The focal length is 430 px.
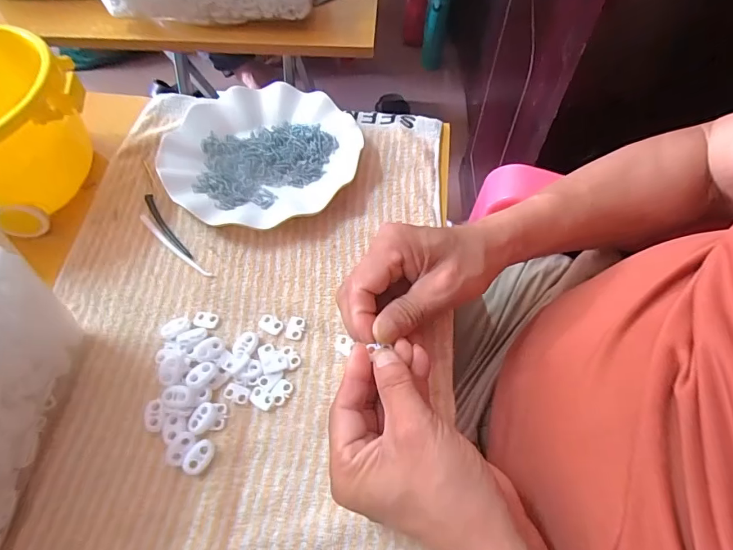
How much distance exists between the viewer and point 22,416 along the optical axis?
0.269m

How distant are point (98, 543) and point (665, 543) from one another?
31.0 cm

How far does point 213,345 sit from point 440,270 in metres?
0.176

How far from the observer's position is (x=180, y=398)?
0.299 m

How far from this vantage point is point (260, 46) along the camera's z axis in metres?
0.553

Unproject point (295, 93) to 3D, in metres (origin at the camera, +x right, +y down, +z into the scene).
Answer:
(-0.075, -0.192, 0.457)

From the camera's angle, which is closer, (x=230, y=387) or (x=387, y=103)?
(x=230, y=387)

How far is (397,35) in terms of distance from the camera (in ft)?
5.273

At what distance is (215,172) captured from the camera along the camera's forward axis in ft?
1.345

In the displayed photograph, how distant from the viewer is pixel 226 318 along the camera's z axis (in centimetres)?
34.5

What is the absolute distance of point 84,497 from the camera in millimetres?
279

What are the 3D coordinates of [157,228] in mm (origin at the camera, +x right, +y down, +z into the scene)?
(-188, -42, 388)

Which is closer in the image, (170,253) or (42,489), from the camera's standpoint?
(42,489)

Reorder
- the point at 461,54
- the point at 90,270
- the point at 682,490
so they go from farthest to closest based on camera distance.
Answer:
1. the point at 461,54
2. the point at 90,270
3. the point at 682,490

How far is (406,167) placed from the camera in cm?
43.1

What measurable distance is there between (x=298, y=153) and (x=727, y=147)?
355 mm

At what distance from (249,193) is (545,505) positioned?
1.102ft

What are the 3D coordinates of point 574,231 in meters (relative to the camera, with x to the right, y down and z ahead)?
(0.166, -0.035, 0.345)

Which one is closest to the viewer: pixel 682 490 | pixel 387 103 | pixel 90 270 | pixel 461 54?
pixel 682 490

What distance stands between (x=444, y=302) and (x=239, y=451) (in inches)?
6.77

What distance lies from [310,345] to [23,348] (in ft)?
0.589

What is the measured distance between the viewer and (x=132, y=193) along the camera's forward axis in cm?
40.8

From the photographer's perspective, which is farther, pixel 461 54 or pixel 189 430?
pixel 461 54
